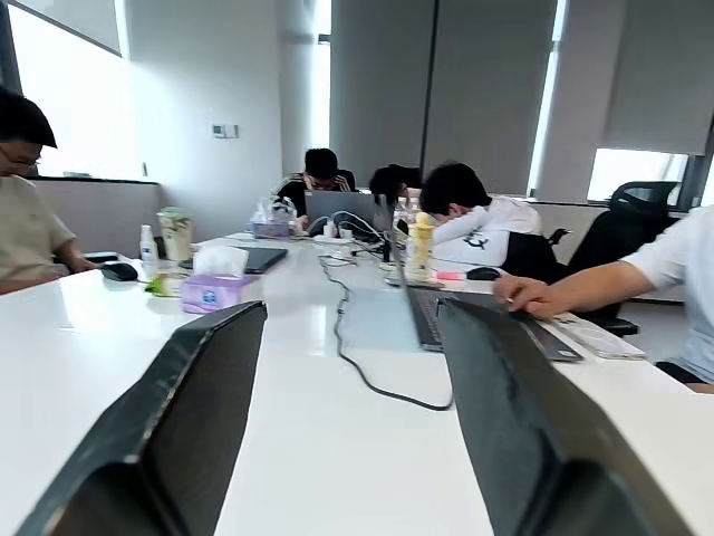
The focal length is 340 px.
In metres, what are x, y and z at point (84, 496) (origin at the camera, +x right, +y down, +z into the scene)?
(-0.038, 0.029, 0.047)

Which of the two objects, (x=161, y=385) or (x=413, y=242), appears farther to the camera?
(x=413, y=242)

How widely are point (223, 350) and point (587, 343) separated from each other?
2.476 feet

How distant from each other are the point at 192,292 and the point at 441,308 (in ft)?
2.070

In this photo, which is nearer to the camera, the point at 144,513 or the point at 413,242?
the point at 144,513

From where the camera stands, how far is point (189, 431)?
61 millimetres

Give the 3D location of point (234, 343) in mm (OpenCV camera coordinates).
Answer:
(-28, 13, 80)

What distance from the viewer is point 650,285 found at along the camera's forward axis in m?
0.800

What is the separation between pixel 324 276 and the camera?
3.376 feet

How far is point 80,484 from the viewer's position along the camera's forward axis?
4.7 cm

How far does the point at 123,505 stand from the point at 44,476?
14.45 inches

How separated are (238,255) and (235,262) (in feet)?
0.070

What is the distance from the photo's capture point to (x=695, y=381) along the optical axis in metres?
0.770

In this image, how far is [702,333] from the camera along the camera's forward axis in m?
0.767

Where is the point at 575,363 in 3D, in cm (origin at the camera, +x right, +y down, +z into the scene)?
(36.5, 12.5, 56.2)

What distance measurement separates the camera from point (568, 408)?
5.7 centimetres

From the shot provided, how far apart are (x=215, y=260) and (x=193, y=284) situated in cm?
8.2

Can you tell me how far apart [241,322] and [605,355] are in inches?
28.11

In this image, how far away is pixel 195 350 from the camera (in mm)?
65

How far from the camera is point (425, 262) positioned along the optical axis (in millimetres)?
989
